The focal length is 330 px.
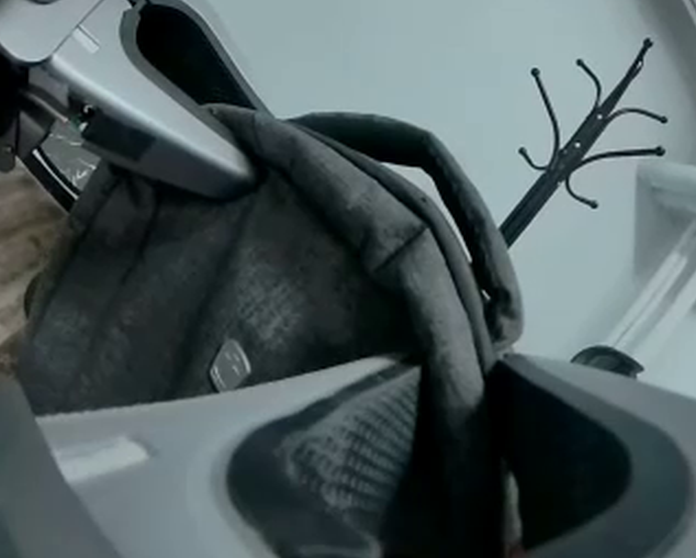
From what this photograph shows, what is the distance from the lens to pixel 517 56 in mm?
1072

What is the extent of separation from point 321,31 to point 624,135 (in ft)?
5.218

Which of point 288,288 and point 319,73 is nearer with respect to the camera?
point 288,288

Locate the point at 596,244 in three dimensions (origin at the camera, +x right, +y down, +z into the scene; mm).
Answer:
(1341, -128, 1475)

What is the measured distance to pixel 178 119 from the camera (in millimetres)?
117

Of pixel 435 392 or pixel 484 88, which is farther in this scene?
pixel 484 88

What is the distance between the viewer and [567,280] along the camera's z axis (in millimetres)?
1565

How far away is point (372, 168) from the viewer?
11.9cm

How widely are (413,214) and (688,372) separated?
191.3 centimetres

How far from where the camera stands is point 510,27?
1.014 metres

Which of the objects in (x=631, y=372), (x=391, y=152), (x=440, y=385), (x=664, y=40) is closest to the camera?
(x=440, y=385)

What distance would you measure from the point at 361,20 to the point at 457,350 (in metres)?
1.398

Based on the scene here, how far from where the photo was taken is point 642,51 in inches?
15.22

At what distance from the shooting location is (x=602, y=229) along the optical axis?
1.434 m

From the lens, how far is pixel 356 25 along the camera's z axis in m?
1.077

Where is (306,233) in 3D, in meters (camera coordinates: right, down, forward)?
(-0.017, -0.018, 0.140)

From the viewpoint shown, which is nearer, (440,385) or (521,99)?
(440,385)

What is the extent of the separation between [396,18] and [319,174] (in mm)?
1352

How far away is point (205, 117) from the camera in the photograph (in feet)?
0.421

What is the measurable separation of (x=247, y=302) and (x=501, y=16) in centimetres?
153.2

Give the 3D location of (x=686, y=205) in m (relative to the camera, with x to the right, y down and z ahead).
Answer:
(1.736, -0.290, 1.103)

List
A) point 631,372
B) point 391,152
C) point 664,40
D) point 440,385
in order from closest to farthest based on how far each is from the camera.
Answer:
1. point 440,385
2. point 391,152
3. point 631,372
4. point 664,40

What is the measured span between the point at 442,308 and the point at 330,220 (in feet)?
0.178
